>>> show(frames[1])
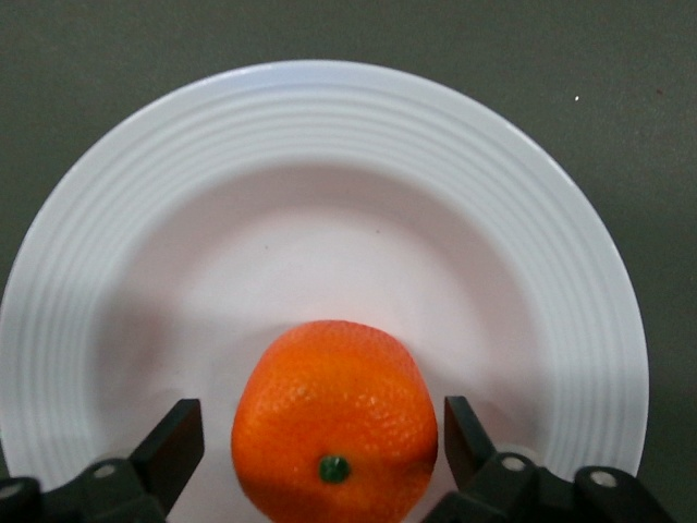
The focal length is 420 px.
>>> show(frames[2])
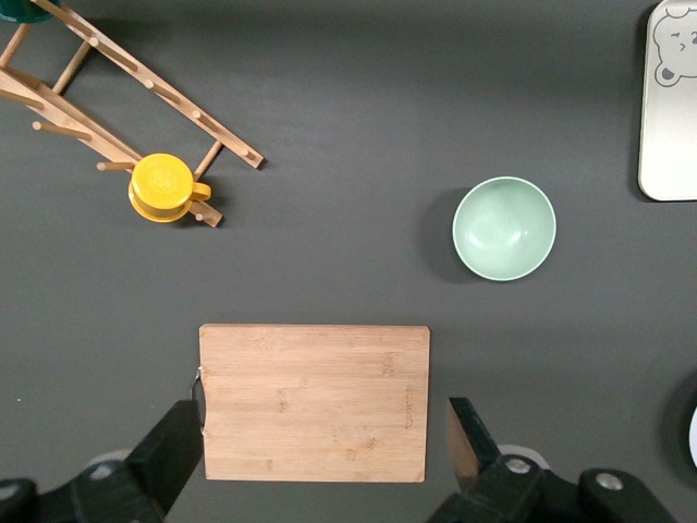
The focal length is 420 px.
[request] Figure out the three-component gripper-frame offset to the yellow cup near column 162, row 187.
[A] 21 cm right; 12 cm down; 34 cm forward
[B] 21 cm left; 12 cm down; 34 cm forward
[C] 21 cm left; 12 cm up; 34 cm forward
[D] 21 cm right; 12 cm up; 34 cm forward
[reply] [C]
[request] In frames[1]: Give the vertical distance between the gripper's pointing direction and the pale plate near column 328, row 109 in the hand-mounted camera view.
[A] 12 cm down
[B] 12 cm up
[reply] [B]
